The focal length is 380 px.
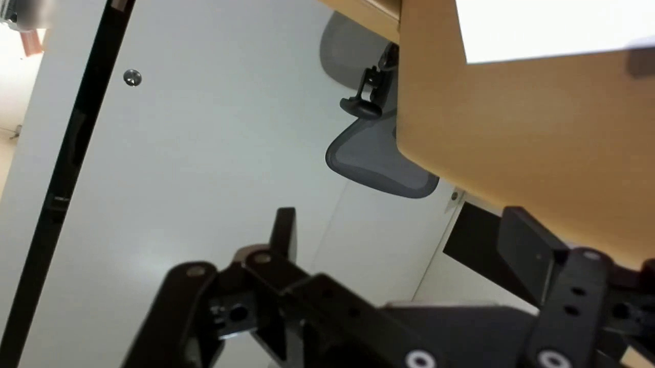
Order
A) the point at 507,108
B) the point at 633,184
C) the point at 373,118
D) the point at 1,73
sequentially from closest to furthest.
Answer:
the point at 633,184, the point at 507,108, the point at 373,118, the point at 1,73

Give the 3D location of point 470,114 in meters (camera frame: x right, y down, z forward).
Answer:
(0.122, -0.061, 0.325)

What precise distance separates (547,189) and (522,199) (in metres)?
0.024

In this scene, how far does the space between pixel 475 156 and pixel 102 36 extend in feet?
5.039

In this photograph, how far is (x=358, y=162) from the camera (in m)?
1.542

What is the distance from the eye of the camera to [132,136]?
1531mm

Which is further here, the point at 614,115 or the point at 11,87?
the point at 11,87

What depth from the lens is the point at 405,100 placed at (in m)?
0.435

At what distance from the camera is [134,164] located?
1.565 m

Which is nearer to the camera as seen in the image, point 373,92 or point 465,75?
point 465,75

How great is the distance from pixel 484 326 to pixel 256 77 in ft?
5.437

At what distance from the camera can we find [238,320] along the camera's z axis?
117 mm

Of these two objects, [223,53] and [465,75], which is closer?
[465,75]

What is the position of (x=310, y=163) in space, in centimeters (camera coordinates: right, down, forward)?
(-9.5, -10.7, 186.2)

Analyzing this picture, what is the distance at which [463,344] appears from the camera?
84 millimetres

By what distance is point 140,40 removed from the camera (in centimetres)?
143.6

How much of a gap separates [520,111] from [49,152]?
5.404 feet

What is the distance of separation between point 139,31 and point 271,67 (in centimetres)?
51.7

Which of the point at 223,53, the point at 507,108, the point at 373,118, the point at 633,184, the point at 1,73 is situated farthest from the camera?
the point at 1,73

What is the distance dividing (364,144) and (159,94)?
2.793 ft

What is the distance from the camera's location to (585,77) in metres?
0.225

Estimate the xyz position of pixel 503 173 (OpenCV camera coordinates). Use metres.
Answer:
(0.137, -0.009, 0.296)

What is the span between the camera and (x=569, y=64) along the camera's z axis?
0.768 feet
